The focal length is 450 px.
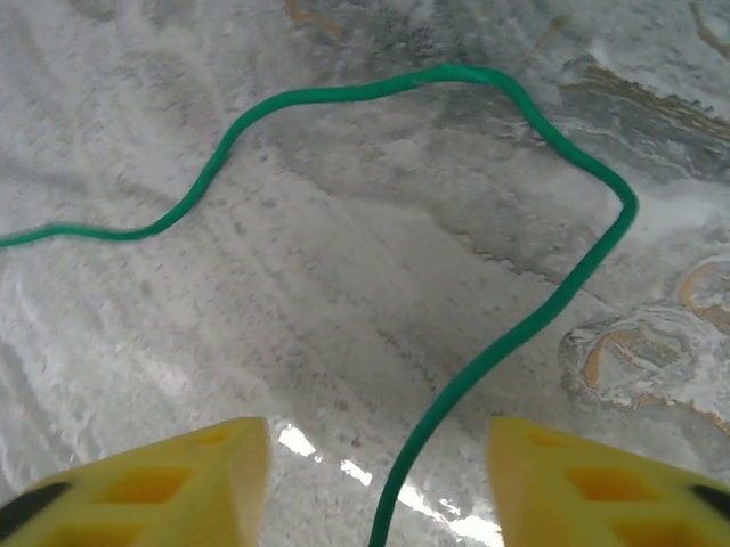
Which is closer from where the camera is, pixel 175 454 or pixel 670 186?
pixel 175 454

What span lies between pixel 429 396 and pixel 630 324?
49 mm

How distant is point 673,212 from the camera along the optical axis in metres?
0.097

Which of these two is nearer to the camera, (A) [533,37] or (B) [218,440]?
(B) [218,440]

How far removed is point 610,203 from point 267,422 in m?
0.100

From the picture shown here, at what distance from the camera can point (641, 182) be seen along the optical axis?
98mm

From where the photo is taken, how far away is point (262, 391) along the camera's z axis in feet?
0.388

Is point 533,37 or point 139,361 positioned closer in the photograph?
point 533,37

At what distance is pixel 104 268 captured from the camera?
0.410ft

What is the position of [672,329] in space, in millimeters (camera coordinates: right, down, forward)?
(67, 12, 99)

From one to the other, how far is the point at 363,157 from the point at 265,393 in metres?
0.066

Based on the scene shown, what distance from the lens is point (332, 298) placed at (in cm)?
11.3

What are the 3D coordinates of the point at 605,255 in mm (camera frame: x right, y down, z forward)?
(53, -4, 100)

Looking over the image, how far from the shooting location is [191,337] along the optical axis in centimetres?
12.1

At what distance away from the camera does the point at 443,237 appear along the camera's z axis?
4.20 inches

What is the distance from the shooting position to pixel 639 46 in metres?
0.096

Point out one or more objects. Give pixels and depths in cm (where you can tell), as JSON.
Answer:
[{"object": "green cable", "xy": [535, 318]}, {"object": "marble table", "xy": [342, 261], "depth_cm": 11.2}]
